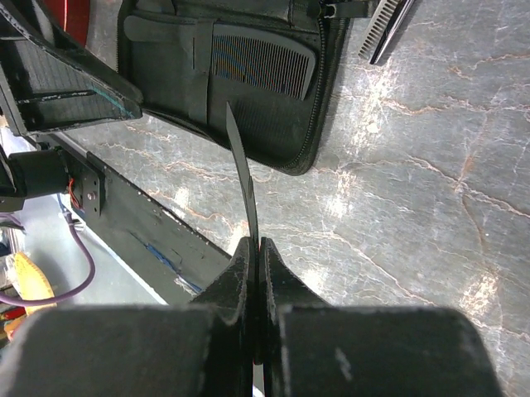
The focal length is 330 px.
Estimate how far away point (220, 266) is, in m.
0.309
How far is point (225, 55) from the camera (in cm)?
23.3
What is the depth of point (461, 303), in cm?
18.2
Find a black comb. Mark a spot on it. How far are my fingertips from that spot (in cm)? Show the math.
Where the fingertips would meet: pixel (259, 244), depth ≈ 14.9 cm
Black comb: pixel (258, 58), depth ≈ 21.5 cm
Forward = object depth − fingertip depth = 21.5 − 14.9 = 6.6 cm
Right of the fingertips ≈ -0.1 cm
Down from the fingertips ≈ -11.5 cm
Total distance = √(forward² + right² + down²) = √(6.6² + (-0.1)² + (-11.5)²) = 13.3 cm
